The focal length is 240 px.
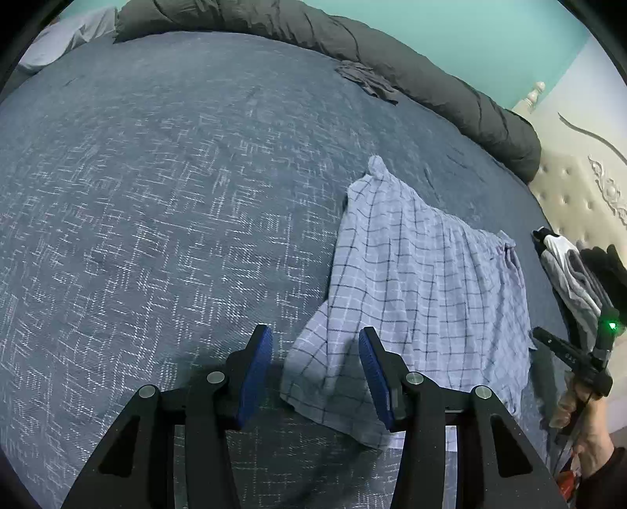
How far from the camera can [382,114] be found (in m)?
0.388

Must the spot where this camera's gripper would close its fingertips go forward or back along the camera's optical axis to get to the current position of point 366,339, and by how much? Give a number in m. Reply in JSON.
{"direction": "back", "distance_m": 0.023}

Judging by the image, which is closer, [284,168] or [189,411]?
[189,411]

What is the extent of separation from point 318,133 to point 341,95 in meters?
0.198

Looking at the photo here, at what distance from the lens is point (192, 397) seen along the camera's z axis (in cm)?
6.3

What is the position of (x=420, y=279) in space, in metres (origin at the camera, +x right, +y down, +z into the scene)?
(0.086, 0.010, 0.182)

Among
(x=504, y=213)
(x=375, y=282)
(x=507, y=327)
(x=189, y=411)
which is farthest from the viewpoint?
(x=504, y=213)

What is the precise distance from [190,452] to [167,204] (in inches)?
5.79

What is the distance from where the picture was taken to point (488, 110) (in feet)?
1.928

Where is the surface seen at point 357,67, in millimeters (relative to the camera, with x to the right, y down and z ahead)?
(122, -551, 490)

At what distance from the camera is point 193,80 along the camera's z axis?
8.84 inches

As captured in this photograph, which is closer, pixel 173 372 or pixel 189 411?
pixel 189 411

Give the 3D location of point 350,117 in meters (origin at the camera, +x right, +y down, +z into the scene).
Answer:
(0.056, -0.224, 0.312)

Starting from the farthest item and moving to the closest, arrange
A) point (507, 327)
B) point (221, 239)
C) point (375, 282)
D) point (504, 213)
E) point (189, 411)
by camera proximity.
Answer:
point (504, 213) → point (507, 327) → point (375, 282) → point (221, 239) → point (189, 411)

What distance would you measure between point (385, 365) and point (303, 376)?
2.33 inches

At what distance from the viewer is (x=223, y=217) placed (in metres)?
0.153

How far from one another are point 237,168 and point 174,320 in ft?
0.405

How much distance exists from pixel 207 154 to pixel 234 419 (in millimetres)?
188

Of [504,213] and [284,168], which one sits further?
[504,213]

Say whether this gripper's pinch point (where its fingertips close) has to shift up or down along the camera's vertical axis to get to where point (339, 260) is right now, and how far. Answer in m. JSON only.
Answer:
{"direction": "up", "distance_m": 0.039}

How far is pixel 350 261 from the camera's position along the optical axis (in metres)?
0.162

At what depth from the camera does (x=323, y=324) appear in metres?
0.143

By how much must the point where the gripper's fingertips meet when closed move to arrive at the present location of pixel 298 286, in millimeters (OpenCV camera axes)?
(-10, -22, 24)

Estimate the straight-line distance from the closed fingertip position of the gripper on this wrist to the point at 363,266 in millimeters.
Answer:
62

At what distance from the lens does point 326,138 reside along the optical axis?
0.247m

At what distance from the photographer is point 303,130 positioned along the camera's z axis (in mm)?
237

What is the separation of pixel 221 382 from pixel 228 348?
2.10 inches
